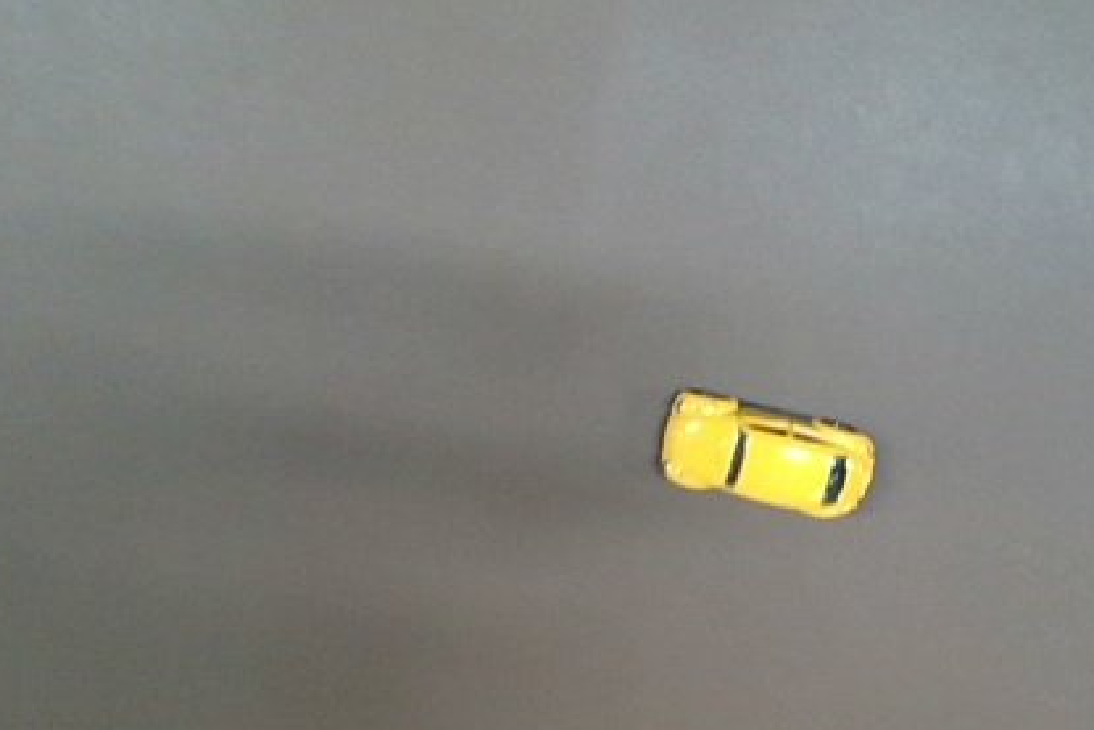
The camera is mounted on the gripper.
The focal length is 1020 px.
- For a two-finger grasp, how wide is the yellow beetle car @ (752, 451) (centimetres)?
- Approximately 5 cm.
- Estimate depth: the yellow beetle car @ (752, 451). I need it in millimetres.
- Approximately 486 mm.
